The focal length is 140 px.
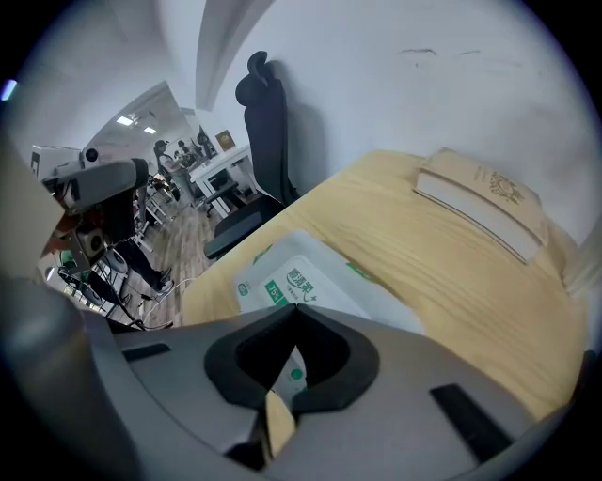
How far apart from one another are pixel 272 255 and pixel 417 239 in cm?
19.0

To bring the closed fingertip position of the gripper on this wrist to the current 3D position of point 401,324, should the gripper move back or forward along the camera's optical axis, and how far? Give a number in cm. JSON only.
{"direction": "back", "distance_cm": 2.5}

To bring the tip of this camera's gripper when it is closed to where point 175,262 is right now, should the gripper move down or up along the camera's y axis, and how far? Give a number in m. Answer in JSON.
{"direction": "down", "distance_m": 0.345}

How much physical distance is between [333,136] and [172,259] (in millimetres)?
2767

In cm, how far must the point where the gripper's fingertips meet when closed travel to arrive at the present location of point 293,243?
7.7

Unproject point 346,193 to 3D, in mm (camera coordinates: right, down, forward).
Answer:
(90, -85, 262)

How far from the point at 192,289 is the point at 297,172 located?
800 mm

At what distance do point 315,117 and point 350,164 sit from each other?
300 millimetres

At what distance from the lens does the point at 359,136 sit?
1.229 feet

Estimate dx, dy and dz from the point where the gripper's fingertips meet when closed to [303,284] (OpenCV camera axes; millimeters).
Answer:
(10, -11, 18)

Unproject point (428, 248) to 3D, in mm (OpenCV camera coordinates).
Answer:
(163, 14, 144)

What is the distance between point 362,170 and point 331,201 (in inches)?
5.16

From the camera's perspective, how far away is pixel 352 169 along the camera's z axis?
1.038 ft

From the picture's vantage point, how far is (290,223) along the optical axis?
25.9 centimetres

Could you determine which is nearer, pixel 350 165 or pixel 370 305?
pixel 370 305

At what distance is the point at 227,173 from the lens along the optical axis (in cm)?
213.3

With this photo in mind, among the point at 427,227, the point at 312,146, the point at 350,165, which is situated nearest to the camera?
the point at 427,227

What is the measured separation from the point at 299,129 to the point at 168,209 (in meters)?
5.078

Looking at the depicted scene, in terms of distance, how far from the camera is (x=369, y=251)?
0.174 metres

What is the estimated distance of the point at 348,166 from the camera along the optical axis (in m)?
0.331

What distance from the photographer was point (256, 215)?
0.502 meters

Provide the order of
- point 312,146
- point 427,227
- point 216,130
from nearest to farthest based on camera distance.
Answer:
point 427,227, point 312,146, point 216,130

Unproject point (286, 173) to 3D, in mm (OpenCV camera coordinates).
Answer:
(-56, -259, 541)

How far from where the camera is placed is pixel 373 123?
308 mm

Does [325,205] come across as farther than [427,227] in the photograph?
Yes

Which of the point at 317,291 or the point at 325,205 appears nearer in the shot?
the point at 317,291

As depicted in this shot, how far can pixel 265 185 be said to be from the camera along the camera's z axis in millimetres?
745
